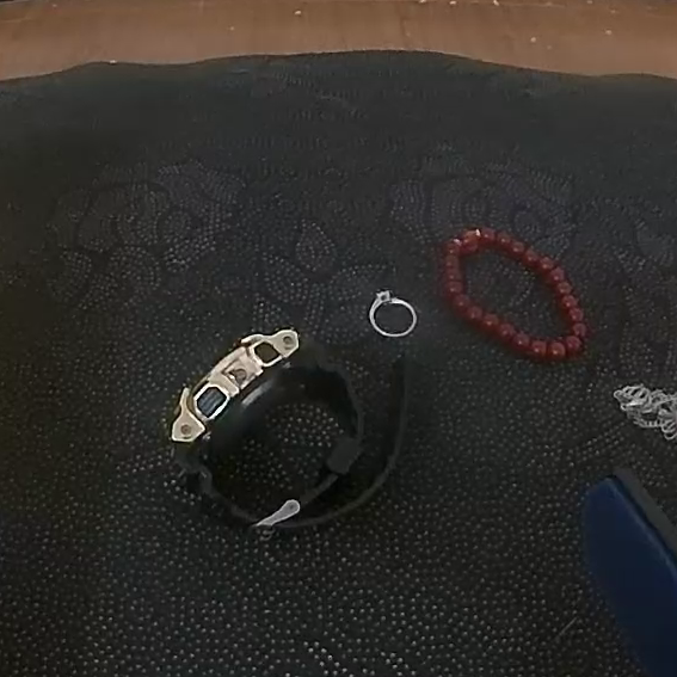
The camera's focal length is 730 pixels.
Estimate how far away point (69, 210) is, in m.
0.349
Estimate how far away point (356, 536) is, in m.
0.231
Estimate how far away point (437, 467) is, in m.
0.247
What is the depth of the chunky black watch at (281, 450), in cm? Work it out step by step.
Real span ≈ 6.5 cm
Endpoints: (261, 526), (310, 342)
Span in pixels = √((310 - 261)² + (526 - 342)²) = 190 px
Depth = focal length × real span / span in pixels = 730 × 6.5 / 190 = 25.0 cm
